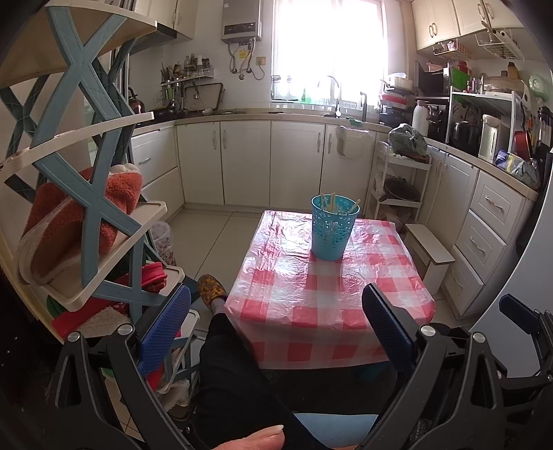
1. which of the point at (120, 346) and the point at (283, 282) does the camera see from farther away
point at (283, 282)
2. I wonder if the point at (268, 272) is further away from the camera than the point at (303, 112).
no
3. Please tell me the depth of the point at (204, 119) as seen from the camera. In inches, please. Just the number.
53.7
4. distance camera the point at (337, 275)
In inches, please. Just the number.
21.6
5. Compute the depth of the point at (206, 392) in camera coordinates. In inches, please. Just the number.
11.1
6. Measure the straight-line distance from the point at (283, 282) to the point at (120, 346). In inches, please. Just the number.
19.1
